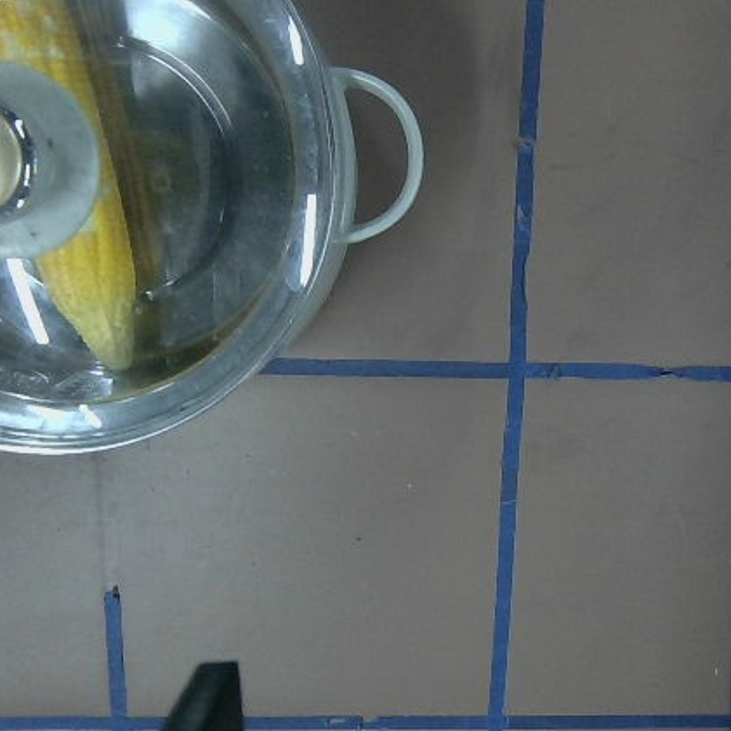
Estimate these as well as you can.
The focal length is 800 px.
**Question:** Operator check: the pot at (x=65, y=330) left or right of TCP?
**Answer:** Left.

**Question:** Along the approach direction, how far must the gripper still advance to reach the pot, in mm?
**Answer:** Approx. 236mm.

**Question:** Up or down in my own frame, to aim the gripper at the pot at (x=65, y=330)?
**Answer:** Up.

